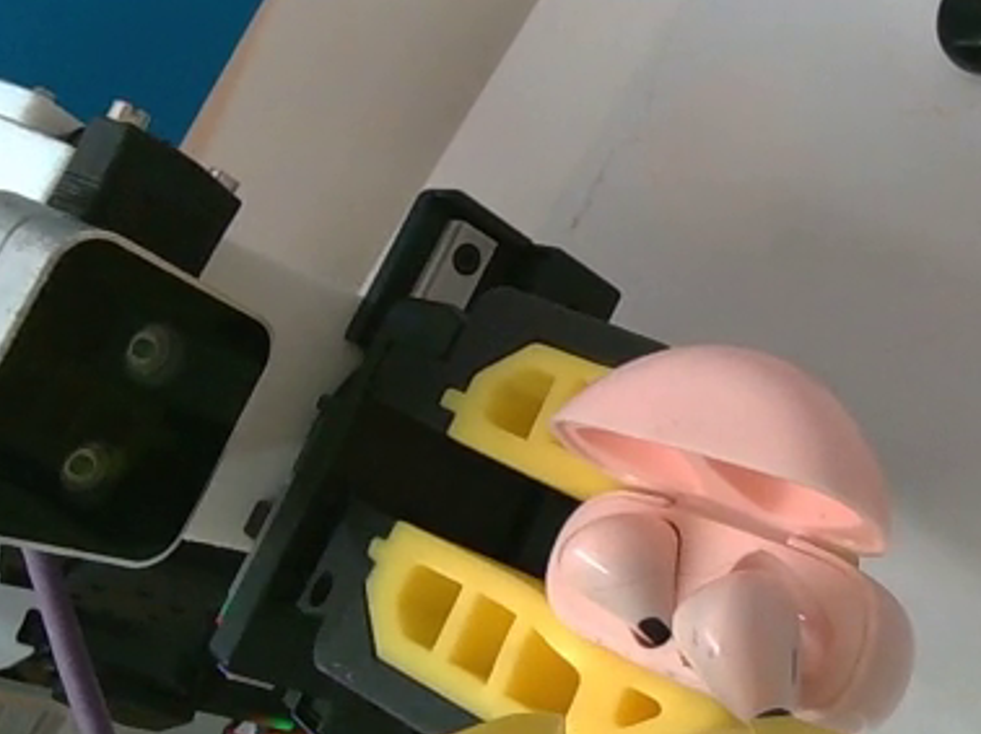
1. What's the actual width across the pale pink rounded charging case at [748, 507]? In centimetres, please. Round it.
4
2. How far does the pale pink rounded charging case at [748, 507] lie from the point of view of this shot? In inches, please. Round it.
5
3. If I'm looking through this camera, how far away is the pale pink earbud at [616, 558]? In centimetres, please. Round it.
12
